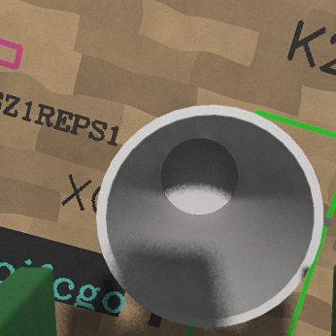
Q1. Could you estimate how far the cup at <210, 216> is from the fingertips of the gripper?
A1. 12.8 cm

